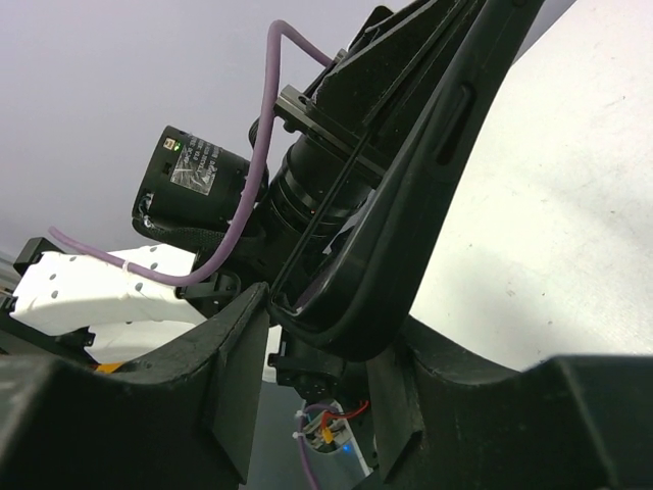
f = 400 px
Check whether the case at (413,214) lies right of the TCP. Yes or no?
yes
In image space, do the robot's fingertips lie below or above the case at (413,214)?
below
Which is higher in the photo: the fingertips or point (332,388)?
the fingertips
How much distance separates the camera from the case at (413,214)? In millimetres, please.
around 87 mm
